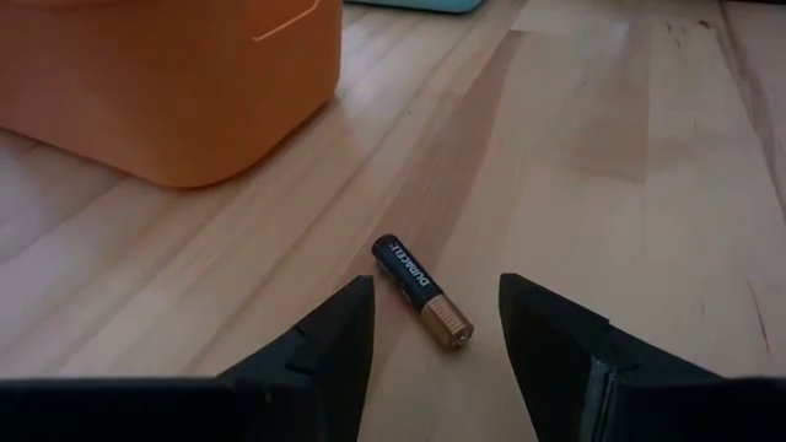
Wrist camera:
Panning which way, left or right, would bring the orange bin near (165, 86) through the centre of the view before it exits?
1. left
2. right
1.
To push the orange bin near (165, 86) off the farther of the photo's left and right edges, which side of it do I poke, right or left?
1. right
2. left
2.
